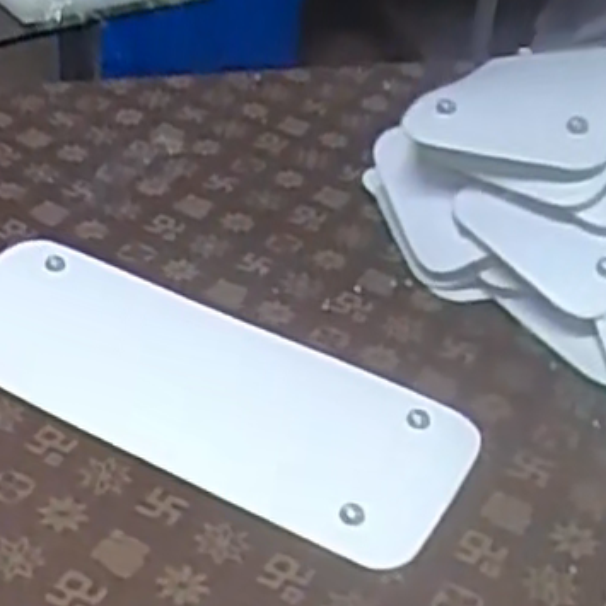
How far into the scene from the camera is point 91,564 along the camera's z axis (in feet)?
1.540

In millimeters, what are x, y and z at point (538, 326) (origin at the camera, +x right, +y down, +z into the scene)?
(133, 14, 628)

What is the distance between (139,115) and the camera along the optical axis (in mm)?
774

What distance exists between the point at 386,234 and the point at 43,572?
330 mm

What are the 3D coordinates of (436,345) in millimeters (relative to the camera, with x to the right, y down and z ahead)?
(74, 24, 616)

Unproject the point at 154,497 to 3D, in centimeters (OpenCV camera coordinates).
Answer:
(-7.1, 9.2, 50.3)

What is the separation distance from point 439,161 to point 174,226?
165 millimetres

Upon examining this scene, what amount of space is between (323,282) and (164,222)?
109mm

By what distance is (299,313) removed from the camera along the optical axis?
620 millimetres

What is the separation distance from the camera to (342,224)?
0.694 metres

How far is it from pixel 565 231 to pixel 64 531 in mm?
331

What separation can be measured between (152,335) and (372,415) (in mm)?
133

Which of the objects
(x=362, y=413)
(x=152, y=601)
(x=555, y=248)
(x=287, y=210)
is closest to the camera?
(x=152, y=601)

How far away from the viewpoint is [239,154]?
73.9 centimetres

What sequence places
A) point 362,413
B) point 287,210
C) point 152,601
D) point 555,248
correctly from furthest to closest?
point 287,210 → point 555,248 → point 362,413 → point 152,601

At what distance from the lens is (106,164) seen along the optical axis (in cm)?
72.8

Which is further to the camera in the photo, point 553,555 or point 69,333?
point 69,333

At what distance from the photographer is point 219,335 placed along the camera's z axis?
1.987 ft

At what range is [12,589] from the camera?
0.455m

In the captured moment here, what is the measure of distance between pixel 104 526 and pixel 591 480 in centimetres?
24.2

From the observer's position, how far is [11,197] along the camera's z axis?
68.2cm

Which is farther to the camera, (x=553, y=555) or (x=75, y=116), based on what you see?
(x=75, y=116)

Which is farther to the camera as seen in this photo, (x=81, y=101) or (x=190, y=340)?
(x=81, y=101)
